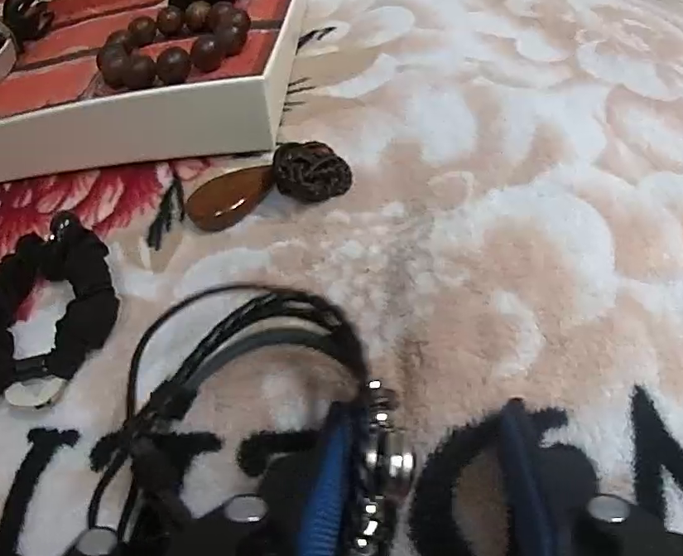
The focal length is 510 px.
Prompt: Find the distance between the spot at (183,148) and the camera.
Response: 20.2cm

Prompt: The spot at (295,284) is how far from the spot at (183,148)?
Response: 8.7cm

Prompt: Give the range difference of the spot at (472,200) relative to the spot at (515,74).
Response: -5.3cm

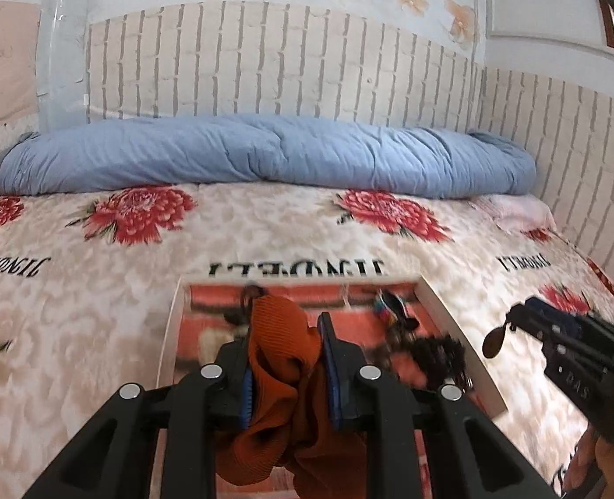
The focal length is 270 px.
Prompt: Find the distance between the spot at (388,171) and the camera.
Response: 69.8cm

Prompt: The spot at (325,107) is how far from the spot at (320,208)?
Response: 62.8cm

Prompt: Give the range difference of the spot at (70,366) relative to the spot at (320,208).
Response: -40.3cm

